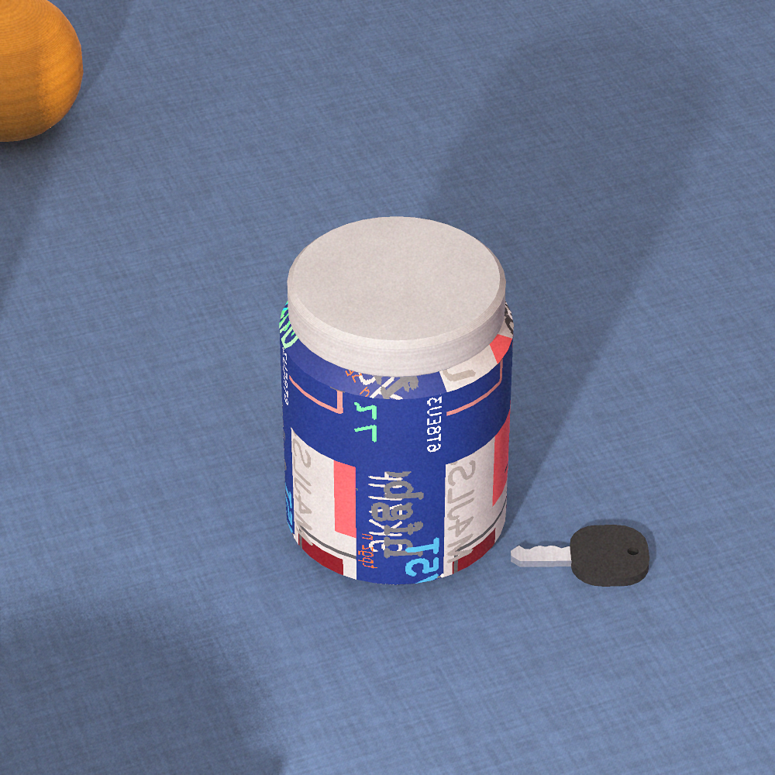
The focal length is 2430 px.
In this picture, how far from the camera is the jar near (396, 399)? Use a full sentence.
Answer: The estimated depth of the jar near (396, 399) from the camera is 77.9 centimetres.
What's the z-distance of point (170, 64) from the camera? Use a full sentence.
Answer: Seen from the camera, point (170, 64) lies at a depth of 110.1 centimetres.
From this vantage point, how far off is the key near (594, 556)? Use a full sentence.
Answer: Measured from the camera, the key near (594, 556) is 84.5 centimetres away.
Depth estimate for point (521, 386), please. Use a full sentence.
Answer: Point (521, 386) is at a depth of 92.3 centimetres.
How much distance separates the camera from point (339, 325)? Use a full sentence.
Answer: Point (339, 325) has a depth from the camera of 77.6 centimetres.
